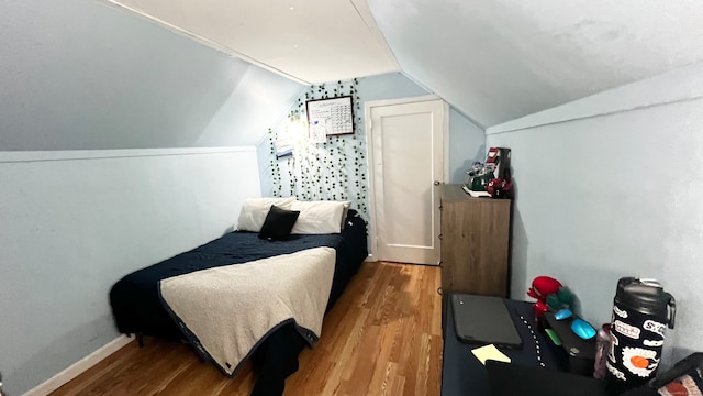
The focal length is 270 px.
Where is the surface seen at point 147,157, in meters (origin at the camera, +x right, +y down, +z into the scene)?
(-1.82, -0.36, 2.45)

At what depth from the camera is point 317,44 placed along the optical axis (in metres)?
1.98

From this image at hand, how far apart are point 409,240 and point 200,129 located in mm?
2578

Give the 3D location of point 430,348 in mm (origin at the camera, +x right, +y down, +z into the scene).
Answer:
(569, 1086, 1983)

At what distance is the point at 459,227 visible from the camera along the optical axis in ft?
6.17

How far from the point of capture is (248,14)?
1449 mm

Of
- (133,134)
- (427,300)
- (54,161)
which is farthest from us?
(427,300)

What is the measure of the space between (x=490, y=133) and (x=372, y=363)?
2.22 meters

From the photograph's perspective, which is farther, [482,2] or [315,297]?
[315,297]

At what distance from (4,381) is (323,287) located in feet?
6.30

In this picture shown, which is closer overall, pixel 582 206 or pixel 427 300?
pixel 582 206

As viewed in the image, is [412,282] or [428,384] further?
[412,282]

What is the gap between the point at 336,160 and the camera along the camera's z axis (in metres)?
3.42

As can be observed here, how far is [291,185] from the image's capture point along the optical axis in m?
3.71

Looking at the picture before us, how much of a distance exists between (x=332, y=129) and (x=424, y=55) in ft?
6.18

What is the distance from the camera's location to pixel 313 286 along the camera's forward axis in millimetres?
2006

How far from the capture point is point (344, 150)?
3367 mm

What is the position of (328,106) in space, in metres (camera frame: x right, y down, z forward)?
(-0.27, -1.10, 3.29)

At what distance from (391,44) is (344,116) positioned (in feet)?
4.44

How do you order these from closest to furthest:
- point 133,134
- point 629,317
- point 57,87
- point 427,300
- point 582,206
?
point 629,317
point 582,206
point 57,87
point 133,134
point 427,300

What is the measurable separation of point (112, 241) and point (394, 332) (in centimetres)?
234

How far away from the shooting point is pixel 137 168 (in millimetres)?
2367

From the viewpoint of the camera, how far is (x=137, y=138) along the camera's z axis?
2240 millimetres
